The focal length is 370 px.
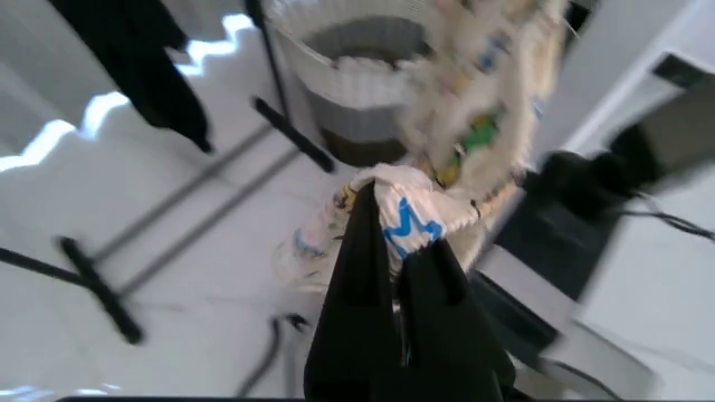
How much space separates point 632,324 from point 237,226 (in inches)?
43.09

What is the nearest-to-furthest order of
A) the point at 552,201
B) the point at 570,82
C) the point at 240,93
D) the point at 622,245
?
the point at 552,201 < the point at 570,82 < the point at 622,245 < the point at 240,93

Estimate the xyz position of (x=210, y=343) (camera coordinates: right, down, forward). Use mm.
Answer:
(-367, 355, 918)

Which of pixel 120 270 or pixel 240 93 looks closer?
pixel 120 270

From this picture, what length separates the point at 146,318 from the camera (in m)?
0.940

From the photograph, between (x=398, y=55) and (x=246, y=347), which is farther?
(x=398, y=55)

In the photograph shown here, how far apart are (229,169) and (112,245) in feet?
1.294

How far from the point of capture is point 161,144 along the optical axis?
119.4 centimetres

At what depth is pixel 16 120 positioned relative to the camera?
1.111 meters

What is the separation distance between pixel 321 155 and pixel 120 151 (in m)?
0.660

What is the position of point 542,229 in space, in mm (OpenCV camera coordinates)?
(274, 37, 528)

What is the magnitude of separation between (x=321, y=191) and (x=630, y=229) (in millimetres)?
919

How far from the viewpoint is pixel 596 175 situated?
495 mm

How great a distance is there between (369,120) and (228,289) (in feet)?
1.934

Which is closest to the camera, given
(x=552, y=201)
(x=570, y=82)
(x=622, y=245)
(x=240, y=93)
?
(x=552, y=201)

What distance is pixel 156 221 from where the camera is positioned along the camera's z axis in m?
1.069

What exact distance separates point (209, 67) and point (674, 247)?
160.6 cm

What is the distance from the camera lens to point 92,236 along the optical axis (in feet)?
3.423

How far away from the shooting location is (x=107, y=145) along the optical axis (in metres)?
1.183

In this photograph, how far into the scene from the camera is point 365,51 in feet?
3.690

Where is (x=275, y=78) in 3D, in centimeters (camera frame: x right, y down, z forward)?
(-21.5, -33.8, 97.4)

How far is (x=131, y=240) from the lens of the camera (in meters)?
1.039

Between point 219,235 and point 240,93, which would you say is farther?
point 240,93
